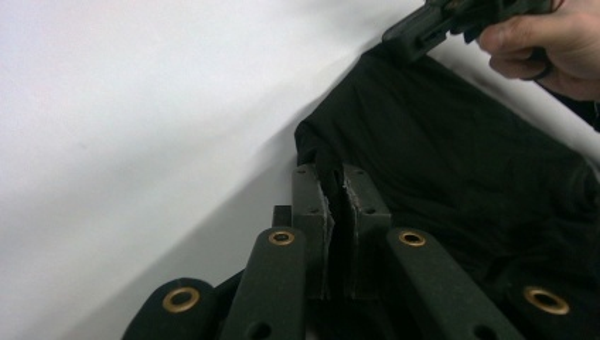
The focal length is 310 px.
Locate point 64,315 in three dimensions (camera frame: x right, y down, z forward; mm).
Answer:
(-63, 39, 82)

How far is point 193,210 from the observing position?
0.112 metres

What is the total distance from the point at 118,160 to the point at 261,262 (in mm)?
80

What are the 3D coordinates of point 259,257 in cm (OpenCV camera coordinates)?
(-0.8, 1.8, 6.3)

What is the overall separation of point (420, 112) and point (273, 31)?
111 millimetres

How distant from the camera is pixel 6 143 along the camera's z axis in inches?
3.92

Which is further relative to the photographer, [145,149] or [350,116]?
[350,116]

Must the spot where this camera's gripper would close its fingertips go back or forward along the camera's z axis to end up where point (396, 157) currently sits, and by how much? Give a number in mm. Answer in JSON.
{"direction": "forward", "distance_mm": 64}

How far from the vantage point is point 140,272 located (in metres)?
0.095

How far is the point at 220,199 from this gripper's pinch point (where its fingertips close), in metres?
0.041

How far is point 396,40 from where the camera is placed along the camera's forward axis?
0.213 metres

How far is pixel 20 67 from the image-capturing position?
0.381ft

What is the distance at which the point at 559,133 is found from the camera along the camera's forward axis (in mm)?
288

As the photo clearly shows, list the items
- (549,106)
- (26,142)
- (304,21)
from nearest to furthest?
(26,142) < (304,21) < (549,106)

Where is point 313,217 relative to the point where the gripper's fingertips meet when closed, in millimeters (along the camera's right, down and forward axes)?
(-6, 4, -36)

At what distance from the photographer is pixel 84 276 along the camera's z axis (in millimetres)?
88

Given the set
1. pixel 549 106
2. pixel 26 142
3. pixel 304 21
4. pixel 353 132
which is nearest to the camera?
pixel 26 142

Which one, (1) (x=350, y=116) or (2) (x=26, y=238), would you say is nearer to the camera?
(2) (x=26, y=238)

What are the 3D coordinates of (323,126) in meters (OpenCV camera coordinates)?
(0.012, -0.023, 0.164)

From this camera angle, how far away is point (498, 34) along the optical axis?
21.2 cm

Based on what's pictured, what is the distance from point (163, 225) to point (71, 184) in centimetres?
3.2

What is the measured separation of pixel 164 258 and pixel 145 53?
0.099 metres

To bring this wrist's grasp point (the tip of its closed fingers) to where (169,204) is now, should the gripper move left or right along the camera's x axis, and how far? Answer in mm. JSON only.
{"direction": "left", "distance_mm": 56}

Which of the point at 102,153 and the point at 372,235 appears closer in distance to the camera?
the point at 372,235

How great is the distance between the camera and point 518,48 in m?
0.220

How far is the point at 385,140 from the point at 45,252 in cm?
16.0

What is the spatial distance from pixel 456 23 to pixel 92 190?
24.1cm
